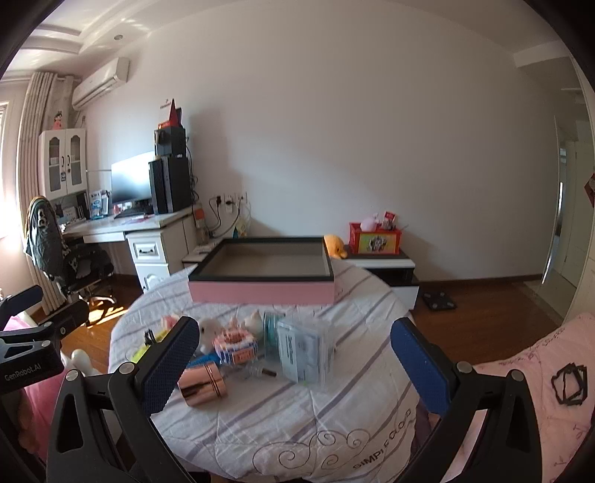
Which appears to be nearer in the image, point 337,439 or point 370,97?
point 337,439

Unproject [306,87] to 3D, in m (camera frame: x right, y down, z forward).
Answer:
(0.095, -1.166, 1.288)

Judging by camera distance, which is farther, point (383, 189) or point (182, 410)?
point (383, 189)

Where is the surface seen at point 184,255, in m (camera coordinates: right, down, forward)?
(-0.722, 0.009, 1.404)

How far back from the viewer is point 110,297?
59.98 inches

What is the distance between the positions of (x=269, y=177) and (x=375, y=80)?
42.66 inches

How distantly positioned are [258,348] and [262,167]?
4.718ft

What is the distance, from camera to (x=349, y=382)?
0.803 feet

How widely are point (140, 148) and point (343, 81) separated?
5.583 feet

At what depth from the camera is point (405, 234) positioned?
5.254 ft

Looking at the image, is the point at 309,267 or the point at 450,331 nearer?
the point at 309,267

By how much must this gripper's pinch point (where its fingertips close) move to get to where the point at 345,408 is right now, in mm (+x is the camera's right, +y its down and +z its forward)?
(57, 136, 81)

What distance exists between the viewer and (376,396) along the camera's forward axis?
21.9 cm

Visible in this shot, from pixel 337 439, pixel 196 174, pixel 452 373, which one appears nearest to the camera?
pixel 452 373

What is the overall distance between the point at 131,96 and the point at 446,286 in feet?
10.982

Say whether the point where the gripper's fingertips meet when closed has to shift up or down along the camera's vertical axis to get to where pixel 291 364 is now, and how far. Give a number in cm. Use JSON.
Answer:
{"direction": "down", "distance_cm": 9.1}

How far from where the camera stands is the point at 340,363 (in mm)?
276

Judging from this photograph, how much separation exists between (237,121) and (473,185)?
1929 millimetres

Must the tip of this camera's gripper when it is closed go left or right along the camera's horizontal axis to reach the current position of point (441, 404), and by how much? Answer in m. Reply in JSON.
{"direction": "right", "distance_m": 0.053}

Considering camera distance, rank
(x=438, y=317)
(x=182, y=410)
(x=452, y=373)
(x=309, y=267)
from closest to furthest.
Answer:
(x=452, y=373) → (x=182, y=410) → (x=309, y=267) → (x=438, y=317)

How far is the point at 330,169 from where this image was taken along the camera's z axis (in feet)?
4.874

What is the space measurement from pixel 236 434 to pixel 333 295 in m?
0.291

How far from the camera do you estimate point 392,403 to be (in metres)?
0.207

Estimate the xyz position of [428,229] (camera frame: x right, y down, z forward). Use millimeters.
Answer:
(1065, -194, 1571)

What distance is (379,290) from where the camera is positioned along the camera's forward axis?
445 millimetres

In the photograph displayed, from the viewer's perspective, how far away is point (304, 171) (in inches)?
59.14

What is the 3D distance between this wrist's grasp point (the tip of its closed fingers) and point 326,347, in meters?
0.126
